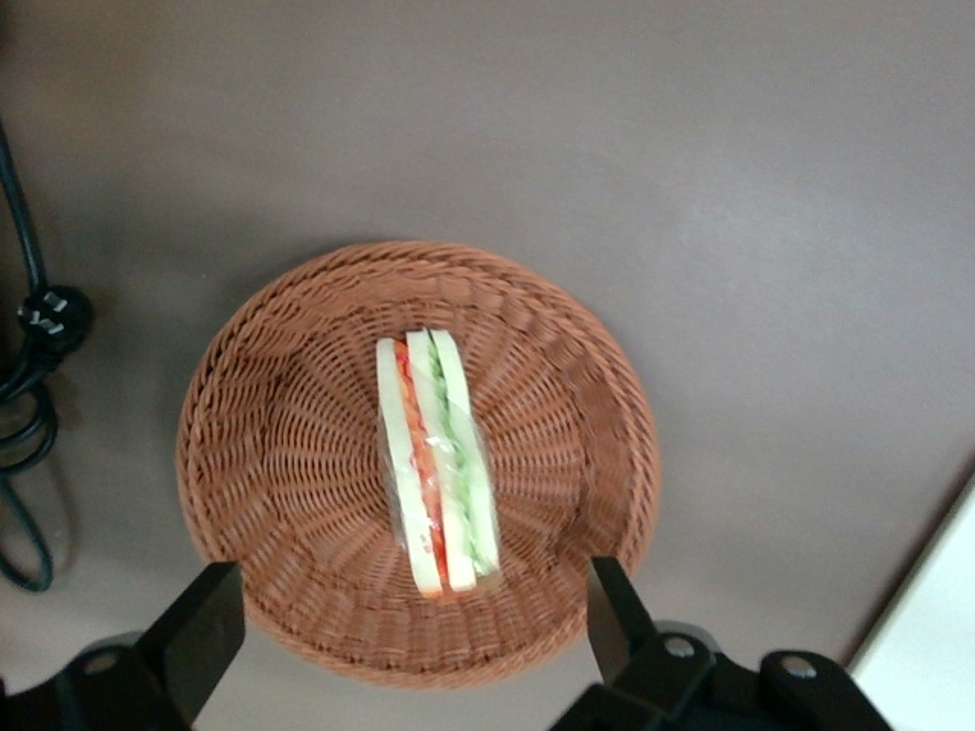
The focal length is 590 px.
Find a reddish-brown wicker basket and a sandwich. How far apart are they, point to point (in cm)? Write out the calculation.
Reddish-brown wicker basket: pixel (282, 495), depth ≈ 40.5 cm
Sandwich: pixel (442, 494), depth ≈ 30.9 cm
Difference across the image ≈ 12.0 cm
Depth difference = 40.5 - 30.9 = 9.6 cm
Total distance = √(difference across the image² + depth difference²) = √(12.0² + 9.6²) = 15.4 cm
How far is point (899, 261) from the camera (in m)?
0.38
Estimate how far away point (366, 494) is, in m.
0.40
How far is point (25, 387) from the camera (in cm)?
37.7
